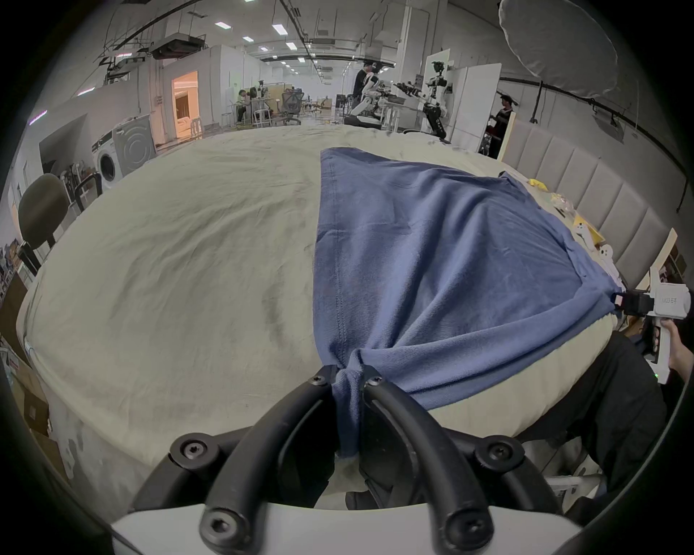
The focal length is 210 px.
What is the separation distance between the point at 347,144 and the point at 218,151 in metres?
0.357

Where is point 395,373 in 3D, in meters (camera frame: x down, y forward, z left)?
(0.052, 0.103, -0.026)

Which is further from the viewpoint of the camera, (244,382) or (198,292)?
(198,292)

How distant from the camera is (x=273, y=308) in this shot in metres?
0.130

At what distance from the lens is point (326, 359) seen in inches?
4.31

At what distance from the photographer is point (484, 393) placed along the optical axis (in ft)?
0.331

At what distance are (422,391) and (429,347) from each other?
2.7 centimetres

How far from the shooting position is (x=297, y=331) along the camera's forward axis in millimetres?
121

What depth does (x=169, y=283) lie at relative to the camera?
0.433 ft

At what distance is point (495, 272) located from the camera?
0.561 feet

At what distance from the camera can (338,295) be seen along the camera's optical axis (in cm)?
13.6

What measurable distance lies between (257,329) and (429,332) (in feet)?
0.357

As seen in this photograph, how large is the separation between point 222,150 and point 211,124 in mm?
6941

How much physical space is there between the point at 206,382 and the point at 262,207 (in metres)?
0.187

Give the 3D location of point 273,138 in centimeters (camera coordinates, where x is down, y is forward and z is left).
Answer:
(-42.9, 51.0, 22.6)

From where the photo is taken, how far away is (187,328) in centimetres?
11.2

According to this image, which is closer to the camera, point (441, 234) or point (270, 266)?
point (270, 266)

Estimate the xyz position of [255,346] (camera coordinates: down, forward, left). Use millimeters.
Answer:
(40, 110, 55)

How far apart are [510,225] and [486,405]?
0.872ft

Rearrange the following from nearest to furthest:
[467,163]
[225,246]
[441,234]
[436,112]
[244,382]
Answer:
1. [244,382]
2. [225,246]
3. [441,234]
4. [467,163]
5. [436,112]

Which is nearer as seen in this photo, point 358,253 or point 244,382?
point 244,382

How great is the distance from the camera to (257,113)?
3997mm

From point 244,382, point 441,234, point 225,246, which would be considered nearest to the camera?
point 244,382
